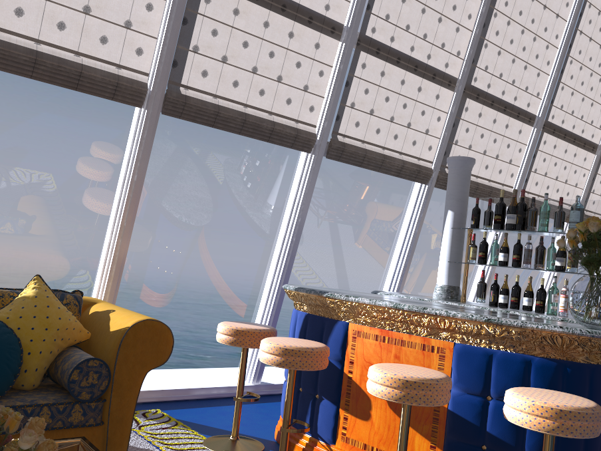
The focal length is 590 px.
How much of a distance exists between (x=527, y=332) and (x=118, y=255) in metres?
2.81

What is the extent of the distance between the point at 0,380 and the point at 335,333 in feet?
5.95

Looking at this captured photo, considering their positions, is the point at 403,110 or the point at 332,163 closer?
the point at 403,110

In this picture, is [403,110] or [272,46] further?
[403,110]

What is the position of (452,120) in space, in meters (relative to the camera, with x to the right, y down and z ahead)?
(1.52, -1.05, 5.86)

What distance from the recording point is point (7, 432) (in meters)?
1.82

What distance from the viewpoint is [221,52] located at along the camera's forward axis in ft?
14.2

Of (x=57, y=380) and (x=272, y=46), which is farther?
(x=272, y=46)

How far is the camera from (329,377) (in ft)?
11.8

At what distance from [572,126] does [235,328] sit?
546 centimetres

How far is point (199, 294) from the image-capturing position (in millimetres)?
25401

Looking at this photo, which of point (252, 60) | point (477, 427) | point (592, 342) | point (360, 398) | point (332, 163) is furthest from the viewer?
point (332, 163)

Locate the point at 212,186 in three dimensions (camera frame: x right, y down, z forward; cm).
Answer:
(-380, -168, 2557)

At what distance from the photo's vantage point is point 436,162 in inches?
233

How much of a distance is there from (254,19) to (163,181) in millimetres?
21054

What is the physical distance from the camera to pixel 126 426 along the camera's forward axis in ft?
9.98

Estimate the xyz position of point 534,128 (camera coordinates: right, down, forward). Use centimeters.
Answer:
(270, -112, 675)

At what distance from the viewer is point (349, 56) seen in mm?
4952

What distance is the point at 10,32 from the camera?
3539 millimetres

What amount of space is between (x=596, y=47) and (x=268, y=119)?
466 centimetres

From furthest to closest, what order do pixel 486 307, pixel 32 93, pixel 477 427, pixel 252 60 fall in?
pixel 32 93 > pixel 252 60 > pixel 486 307 > pixel 477 427

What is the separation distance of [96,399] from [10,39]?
216cm

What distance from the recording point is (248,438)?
393cm
